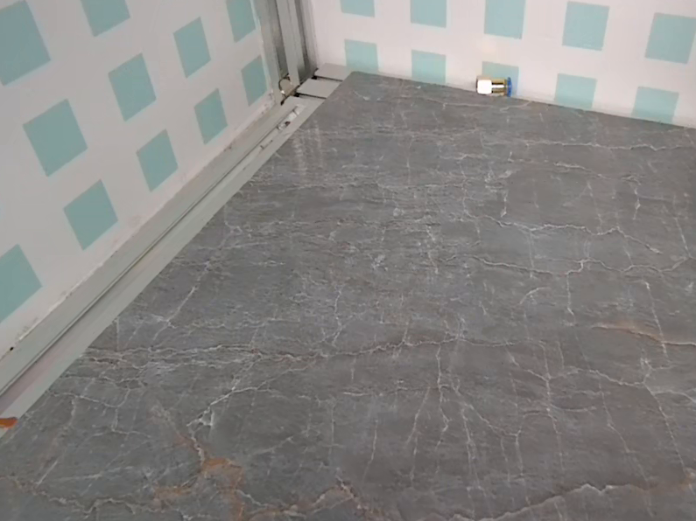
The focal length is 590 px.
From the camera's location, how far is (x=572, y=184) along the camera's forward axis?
0.325 metres

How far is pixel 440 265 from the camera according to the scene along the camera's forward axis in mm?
289

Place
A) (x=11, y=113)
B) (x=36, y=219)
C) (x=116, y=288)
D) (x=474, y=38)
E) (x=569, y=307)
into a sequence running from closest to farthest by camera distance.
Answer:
(x=569, y=307) → (x=11, y=113) → (x=36, y=219) → (x=116, y=288) → (x=474, y=38)

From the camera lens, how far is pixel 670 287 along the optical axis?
10.27 inches

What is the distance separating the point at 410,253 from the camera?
0.974ft

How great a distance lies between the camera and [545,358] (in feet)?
0.792

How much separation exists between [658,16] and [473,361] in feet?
0.918

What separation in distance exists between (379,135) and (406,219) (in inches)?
3.30

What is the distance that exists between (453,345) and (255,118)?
0.304m

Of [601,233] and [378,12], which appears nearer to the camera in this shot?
[601,233]

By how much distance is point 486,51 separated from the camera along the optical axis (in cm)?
43.6

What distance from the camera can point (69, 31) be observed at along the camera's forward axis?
333 millimetres

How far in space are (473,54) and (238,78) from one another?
18.0 cm

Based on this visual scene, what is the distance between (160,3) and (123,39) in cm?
3.7

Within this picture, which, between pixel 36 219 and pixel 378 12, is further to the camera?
pixel 378 12

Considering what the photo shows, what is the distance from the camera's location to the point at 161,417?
24.4cm

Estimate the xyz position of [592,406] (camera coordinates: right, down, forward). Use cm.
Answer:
(9.9, 5.5, 22.1)

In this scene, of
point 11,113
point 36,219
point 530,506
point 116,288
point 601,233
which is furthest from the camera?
point 116,288

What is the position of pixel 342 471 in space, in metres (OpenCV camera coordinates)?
(0.000, 0.072, 0.217)

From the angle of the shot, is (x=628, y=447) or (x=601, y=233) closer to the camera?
(x=628, y=447)

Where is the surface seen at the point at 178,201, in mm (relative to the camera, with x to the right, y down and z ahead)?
(-109, -37, 421)

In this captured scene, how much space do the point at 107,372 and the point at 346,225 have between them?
0.127 metres

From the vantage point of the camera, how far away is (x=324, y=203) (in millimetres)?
334
